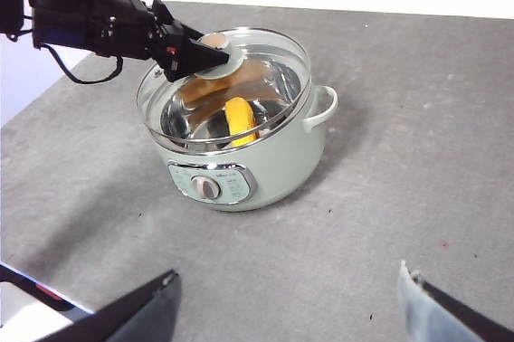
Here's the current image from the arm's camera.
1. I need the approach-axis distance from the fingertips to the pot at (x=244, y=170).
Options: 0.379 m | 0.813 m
0.379 m
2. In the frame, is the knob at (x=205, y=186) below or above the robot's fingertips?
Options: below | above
above
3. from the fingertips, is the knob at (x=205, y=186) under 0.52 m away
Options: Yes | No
Yes
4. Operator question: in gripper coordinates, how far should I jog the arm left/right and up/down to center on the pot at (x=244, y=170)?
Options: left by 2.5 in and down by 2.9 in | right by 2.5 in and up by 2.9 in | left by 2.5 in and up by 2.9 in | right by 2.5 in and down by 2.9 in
left by 2.5 in and down by 2.9 in
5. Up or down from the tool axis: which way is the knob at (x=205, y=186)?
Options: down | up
down
